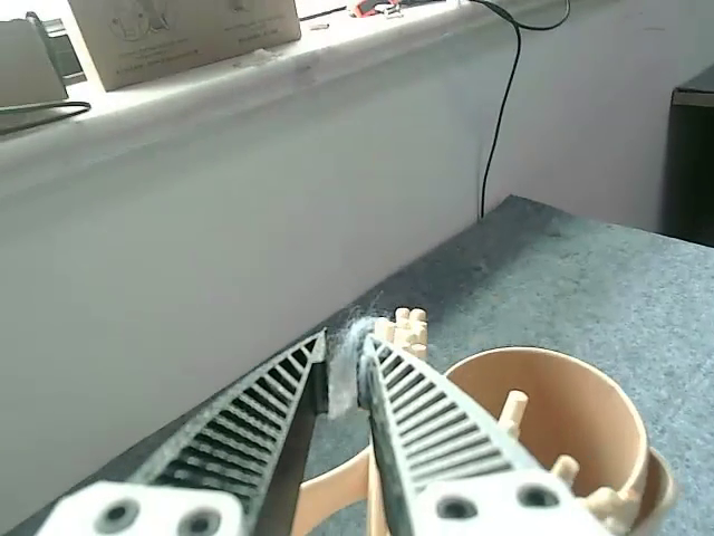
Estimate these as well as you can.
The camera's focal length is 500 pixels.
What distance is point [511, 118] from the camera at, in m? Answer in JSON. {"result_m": 0.650}
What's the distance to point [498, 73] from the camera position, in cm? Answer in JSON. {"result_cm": 60.5}
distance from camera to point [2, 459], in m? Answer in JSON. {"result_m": 0.369}
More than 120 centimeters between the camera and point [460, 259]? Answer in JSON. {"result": false}
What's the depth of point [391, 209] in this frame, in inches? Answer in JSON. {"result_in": 21.9}
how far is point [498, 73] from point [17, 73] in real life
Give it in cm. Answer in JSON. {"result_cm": 49.6}
